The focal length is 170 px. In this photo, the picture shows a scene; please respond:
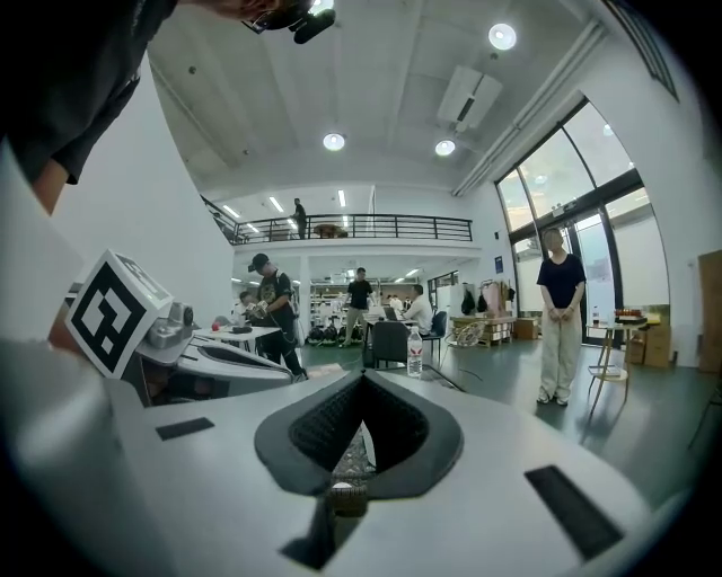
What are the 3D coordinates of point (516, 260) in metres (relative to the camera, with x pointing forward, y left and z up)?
(3.332, -3.777, 0.644)

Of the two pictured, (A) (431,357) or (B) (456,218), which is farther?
(B) (456,218)

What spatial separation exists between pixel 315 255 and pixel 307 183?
7.222ft

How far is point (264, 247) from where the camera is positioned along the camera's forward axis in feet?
14.13

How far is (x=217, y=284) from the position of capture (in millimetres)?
2252

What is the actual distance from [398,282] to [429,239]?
187.3 cm

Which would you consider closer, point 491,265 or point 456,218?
point 491,265

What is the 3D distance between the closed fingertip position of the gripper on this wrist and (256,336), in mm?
1441

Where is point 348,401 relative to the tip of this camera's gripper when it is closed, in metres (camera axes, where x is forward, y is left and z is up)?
(-0.023, 0.001, -0.011)

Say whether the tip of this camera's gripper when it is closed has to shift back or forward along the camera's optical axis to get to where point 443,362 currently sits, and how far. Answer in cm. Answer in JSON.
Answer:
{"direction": "forward", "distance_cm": 236.4}

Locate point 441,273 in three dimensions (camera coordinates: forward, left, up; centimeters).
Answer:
(603.0, -296.8, 51.6)

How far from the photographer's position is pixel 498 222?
367.7cm

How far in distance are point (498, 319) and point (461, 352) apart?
40.18 inches

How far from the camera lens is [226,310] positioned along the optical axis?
246.7cm

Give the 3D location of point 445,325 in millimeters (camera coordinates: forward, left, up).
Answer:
(2519, -1313, -605)

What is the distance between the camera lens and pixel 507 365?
1913 mm

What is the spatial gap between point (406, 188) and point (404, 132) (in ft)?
5.61

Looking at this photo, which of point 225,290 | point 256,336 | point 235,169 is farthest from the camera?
point 235,169

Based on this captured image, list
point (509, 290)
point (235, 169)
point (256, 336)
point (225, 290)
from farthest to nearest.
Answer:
point (235, 169) → point (509, 290) → point (225, 290) → point (256, 336)

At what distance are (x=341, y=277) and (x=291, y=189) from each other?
10.134 feet

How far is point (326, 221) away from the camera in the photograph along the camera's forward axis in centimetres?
467.0

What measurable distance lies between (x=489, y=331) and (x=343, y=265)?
156.27 inches

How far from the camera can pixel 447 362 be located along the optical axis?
96.20 inches

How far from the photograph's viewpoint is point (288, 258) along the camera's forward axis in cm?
438.7

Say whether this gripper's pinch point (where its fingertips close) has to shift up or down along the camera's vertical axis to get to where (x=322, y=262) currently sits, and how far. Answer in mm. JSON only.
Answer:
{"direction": "up", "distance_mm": 756}

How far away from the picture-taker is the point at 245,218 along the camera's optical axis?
4.77 m

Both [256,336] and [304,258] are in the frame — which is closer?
[256,336]
